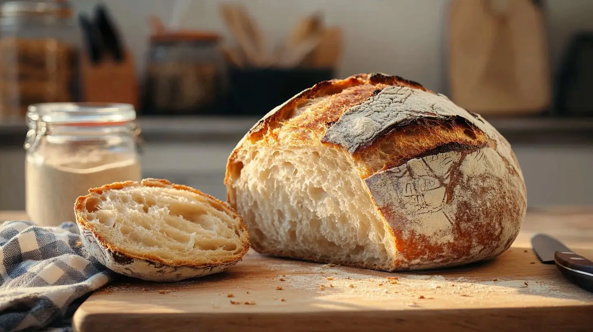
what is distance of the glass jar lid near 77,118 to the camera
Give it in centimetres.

90.9cm

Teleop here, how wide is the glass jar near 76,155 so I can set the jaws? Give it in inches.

3.9in

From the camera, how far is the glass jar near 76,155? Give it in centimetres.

91.7cm

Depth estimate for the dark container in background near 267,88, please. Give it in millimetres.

1384mm

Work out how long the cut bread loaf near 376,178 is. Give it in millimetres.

241mm

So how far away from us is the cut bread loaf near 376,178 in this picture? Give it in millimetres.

771mm

